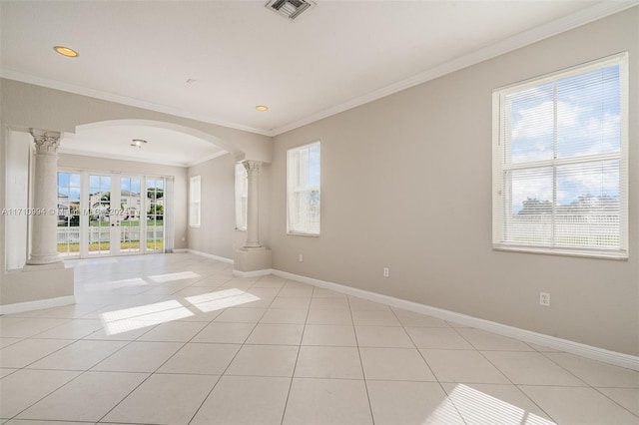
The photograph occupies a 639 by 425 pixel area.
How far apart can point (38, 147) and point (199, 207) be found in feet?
16.1

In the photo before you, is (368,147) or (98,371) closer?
(98,371)

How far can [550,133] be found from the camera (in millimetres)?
2447

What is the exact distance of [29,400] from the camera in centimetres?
168

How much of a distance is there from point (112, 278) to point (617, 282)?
6.75 metres

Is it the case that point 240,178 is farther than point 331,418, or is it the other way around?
point 240,178

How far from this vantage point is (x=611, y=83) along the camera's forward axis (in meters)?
2.19

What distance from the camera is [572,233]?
2.34m

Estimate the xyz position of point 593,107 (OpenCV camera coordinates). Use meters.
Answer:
(2.23, -0.86, 2.26)

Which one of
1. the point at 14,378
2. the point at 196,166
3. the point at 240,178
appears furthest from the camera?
the point at 196,166

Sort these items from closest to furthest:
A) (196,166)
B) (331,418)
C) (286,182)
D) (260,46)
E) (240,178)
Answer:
1. (331,418)
2. (260,46)
3. (286,182)
4. (240,178)
5. (196,166)

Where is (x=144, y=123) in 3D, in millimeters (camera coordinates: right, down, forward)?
(-2612, -1332, 4137)

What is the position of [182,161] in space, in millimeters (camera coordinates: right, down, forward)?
(-4146, -1553, 8383)

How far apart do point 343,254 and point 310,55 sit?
2.65 m

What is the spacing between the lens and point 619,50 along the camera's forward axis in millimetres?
2121

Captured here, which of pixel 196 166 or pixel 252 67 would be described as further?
pixel 196 166

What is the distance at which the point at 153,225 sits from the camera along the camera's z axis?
8.37 meters

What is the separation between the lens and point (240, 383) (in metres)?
1.87

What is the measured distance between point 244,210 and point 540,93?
18.3 ft

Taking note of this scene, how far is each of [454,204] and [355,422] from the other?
2286 millimetres

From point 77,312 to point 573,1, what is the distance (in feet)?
18.6

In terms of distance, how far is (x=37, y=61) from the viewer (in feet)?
9.73

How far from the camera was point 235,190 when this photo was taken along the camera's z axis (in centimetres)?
662
